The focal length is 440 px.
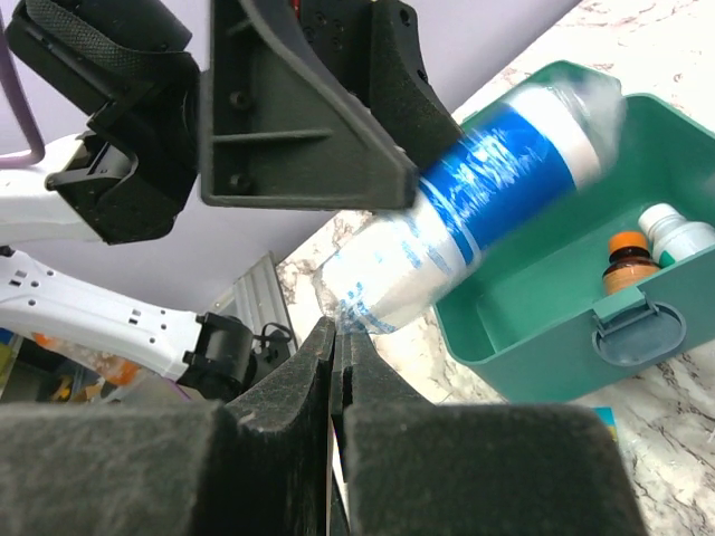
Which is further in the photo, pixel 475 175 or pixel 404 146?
pixel 404 146

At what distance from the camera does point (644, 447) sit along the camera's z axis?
31.3 centimetres

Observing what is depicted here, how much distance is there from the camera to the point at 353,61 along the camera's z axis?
201 mm

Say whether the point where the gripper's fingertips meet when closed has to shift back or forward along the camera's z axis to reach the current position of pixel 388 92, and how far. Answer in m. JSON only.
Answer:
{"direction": "forward", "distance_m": 0.047}

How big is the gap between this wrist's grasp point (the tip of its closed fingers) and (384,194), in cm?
4.9

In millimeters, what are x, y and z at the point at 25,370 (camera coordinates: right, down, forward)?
(-1844, 552, 2394)

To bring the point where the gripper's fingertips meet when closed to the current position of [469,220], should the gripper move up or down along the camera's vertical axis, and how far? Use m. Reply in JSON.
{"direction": "up", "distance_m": 0.032}

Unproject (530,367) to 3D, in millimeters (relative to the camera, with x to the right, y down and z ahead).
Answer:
(117, 67, 301)

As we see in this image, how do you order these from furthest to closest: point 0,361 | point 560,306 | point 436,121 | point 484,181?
1. point 0,361
2. point 560,306
3. point 436,121
4. point 484,181

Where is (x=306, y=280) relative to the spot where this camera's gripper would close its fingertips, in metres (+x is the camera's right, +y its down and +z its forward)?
(-0.074, -0.002, 0.528)

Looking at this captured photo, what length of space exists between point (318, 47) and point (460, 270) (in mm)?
121

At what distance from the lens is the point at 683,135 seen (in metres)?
0.307

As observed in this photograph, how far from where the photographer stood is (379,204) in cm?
12.6

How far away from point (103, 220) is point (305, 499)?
28.7 cm

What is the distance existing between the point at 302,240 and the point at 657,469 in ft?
2.002

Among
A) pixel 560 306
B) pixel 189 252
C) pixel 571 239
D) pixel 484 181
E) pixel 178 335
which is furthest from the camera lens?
pixel 189 252

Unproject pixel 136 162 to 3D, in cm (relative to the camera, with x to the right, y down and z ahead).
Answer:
(-13.1, -6.3, 25.7)

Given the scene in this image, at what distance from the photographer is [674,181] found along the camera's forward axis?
1.180 feet

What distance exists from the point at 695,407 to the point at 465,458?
370 mm

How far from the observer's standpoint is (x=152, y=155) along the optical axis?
263 millimetres

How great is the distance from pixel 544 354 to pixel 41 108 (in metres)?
0.636

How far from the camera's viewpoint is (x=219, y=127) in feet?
0.514

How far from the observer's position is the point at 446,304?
374 millimetres

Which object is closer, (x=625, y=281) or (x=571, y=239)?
(x=625, y=281)

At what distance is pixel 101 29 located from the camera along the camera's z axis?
0.666ft

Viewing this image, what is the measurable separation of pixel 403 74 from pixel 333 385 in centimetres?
15.0

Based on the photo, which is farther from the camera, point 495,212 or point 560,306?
point 560,306
